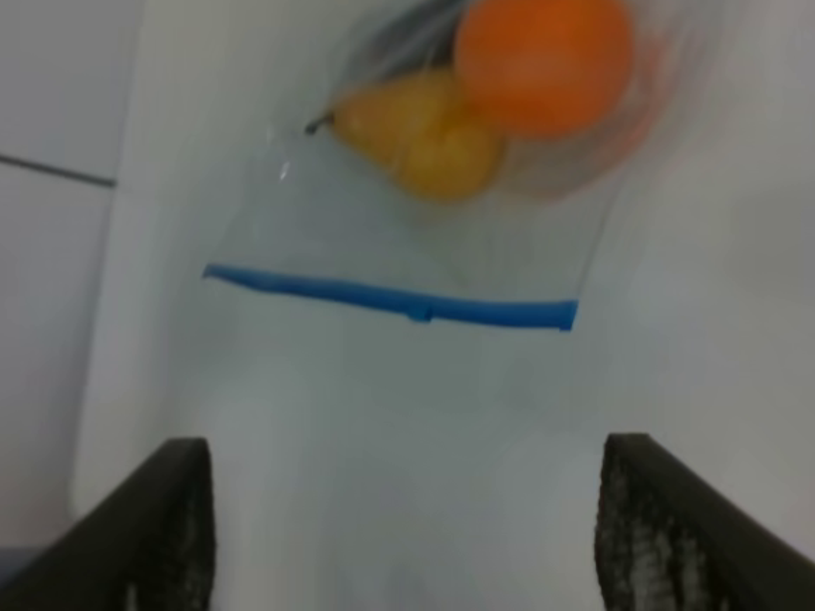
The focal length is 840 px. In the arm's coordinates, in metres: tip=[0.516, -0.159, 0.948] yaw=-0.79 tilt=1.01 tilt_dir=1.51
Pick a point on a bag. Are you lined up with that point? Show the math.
Bag: at (464, 176)
Spot straight below the gripper: right of the image
Gap right in the image ≈ -0.178 m
Gap up in the image ≈ 0.174 m
Image right, in the arm's axes = (cos(yaw), sin(yaw)) = (cos(-0.79), sin(-0.79)) = (0.704, -0.710)
Image up, in the arm's axes = (-sin(yaw), cos(yaw)) = (0.710, 0.704)
Move = gap right · image right + gap up · image up = -0.178 · (0.704, -0.710) + 0.174 · (0.710, 0.704) = (-0.002, 0.249) m
Goal = tip + move = (0.516, -0.159) + (-0.002, 0.249) = (0.514, 0.090) m
Length of the move = √((-0.002)² + 0.249²) = 0.249 m
Lined up (within 0.02 m)? 0.249 ≥ 0.02, so no
